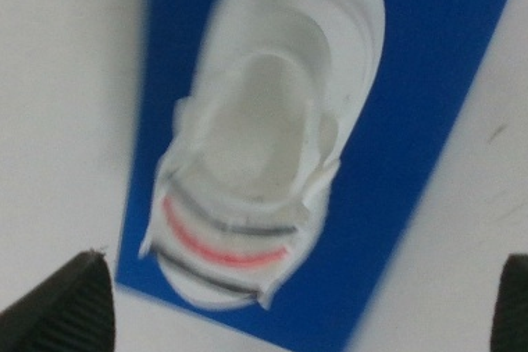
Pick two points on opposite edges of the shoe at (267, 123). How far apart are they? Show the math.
Physical size ≈ 5.0 cm
Opposite edges: (189, 96), (342, 149)
Size in pixels = √((342 − 189)² + (149 − 96)²) = 162 px
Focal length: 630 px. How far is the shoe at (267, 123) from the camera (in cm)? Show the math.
Distance = focal length × physical size ÷ size in pixels = 630 × 5.0 ÷ 162 = 19.4 cm
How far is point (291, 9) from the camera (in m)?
0.173
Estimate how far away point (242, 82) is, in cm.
18.3
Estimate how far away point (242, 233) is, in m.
0.186
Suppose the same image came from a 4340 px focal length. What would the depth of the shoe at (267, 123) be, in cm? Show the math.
Distance = focal length × physical size ÷ size in pixels = 4340 × 5.0 ÷ 162 = 134.0 cm
